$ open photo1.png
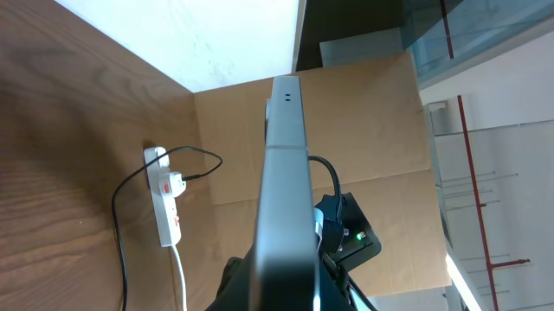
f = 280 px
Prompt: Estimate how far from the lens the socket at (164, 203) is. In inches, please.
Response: About 22.6 inches.

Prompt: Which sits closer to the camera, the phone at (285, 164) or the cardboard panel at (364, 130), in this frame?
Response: The phone.

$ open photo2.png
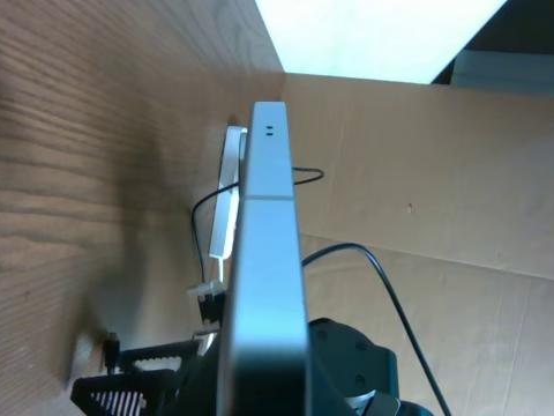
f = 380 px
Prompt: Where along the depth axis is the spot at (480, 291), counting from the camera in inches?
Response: About 35.7 inches.

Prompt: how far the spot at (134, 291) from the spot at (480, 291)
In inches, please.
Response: About 32.8 inches.

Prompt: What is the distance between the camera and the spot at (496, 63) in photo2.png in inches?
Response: About 109.8 inches.

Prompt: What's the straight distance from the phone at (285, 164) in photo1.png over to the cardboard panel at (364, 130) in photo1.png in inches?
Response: About 36.7 inches.

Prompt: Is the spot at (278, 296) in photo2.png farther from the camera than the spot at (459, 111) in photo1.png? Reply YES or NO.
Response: NO.

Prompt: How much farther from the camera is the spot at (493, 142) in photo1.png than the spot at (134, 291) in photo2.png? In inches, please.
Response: 105.2 inches.

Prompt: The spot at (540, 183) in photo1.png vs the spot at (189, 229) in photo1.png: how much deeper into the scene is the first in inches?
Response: About 85.4 inches.

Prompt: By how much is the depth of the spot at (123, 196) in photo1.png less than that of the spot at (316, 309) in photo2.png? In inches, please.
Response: 20.0 inches.

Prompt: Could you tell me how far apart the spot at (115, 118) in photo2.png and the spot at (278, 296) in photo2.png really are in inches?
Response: About 10.3 inches.

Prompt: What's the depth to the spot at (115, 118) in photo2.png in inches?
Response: About 11.1 inches.

